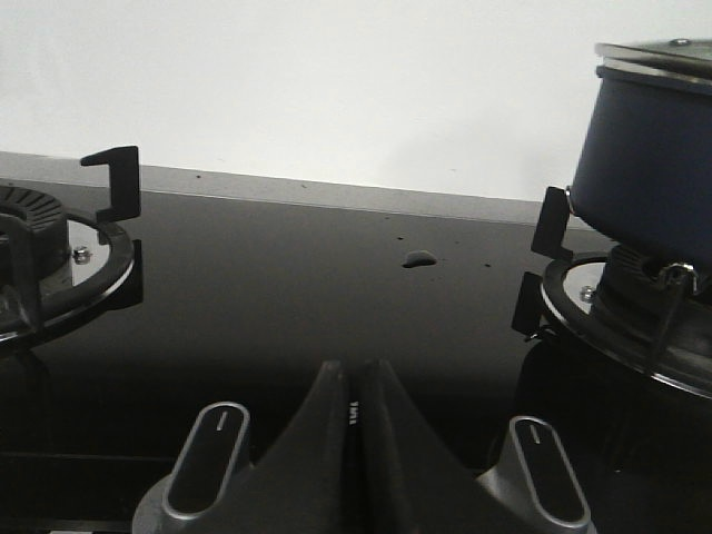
<question>The pot at pixel column 651, row 168: more than 400 millimeters from the lens or not? Write 1 for yes and 0 for no.</question>
<answer>0</answer>
<question>Point column 249, row 75: more than 260 millimeters from the lens or not? Write 1 for yes and 0 for no.</question>
<answer>1</answer>
<question>Point column 349, row 120: more than 960 millimeters from the lens or not? Write 1 for yes and 0 for no.</question>
<answer>0</answer>
<question>Point column 467, row 214: more than 400 millimeters from the lens or not? Write 1 for yes and 0 for no.</question>
<answer>1</answer>
